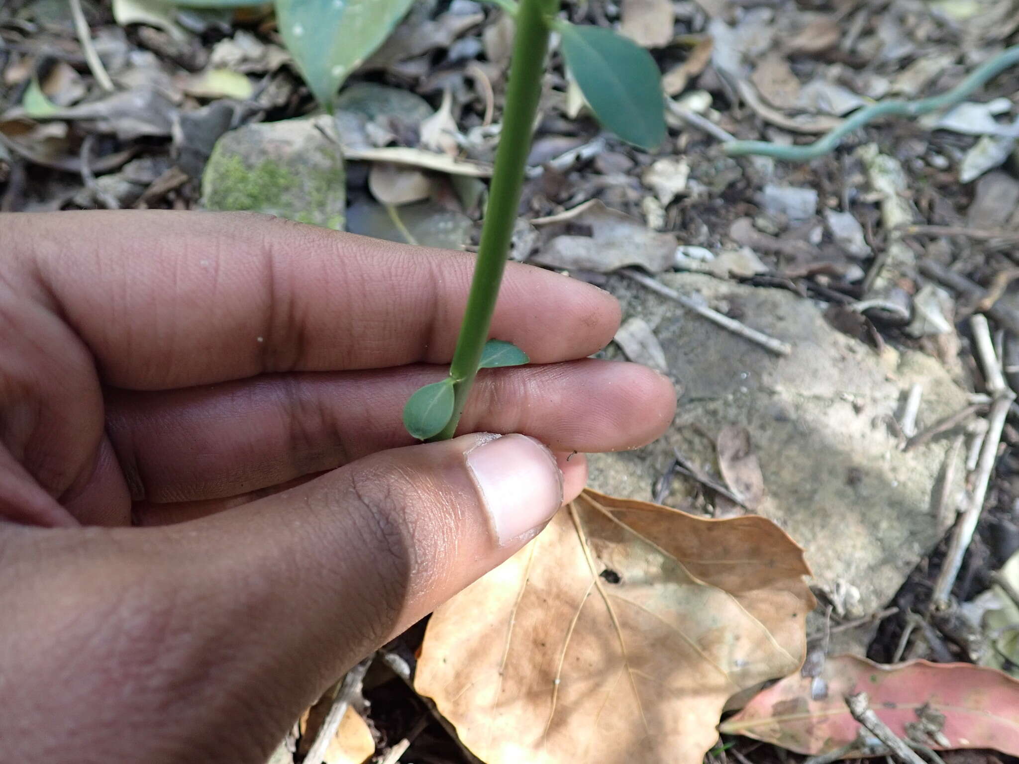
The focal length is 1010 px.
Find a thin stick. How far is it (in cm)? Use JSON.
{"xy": [709, 313], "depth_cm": 23.1}
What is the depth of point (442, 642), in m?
0.182
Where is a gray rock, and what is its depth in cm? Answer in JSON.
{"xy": [800, 429], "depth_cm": 22.1}
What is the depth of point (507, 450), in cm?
17.5
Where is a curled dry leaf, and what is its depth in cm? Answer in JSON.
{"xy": [608, 243], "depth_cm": 24.0}
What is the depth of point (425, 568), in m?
0.157
